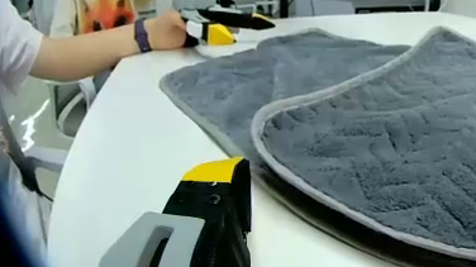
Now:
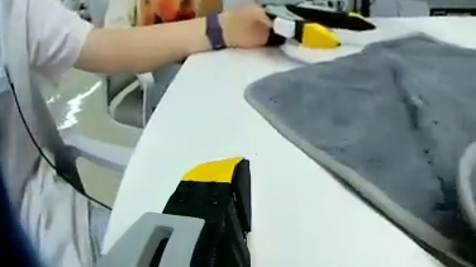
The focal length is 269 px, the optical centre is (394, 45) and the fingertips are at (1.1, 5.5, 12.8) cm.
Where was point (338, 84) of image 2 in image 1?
[227, 72]
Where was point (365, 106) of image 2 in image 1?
[240, 87]
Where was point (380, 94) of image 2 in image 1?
[259, 78]
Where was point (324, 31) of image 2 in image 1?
[224, 30]
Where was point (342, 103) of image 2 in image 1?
[225, 85]
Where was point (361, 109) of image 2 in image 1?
[236, 89]
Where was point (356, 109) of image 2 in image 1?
[233, 89]
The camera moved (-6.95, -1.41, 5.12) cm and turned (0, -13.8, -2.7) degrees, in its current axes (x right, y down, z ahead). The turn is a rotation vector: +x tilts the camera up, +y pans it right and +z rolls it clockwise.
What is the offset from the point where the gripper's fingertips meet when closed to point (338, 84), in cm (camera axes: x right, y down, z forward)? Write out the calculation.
Same point in image 1: (227, 72)
Lens distortion: too large to triangulate
Depth ≈ 25.1 cm
Right of the camera = (x - centre x) × depth / focal length = (338 - 394) × 25.1 / 269 = -5.2 cm
Down from the camera = (y - centre y) × depth / focal length = (84 - 45) × 25.1 / 269 = 3.6 cm
From the fingertips = (right, down, depth) - fingertips = (-5.2, 3.6, 25.1) - (1.1, 5.5, 12.8) = (-6.3, -1.9, 12.3) cm
Between the fingers? no
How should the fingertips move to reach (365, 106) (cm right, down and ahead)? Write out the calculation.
Same point in image 1: (240, 87)
Lens distortion: too large to triangulate
Depth ≈ 21.2 cm
Right of the camera = (x - centre x) × depth / focal length = (365 - 394) × 21.2 / 269 = -2.3 cm
Down from the camera = (y - centre y) × depth / focal length = (106 - 45) × 21.2 / 269 = 4.8 cm
From the fingertips = (right, down, depth) - fingertips = (-2.3, 4.8, 21.2) - (1.1, 5.5, 12.8) = (-3.4, -0.7, 8.4) cm
Between the fingers? no
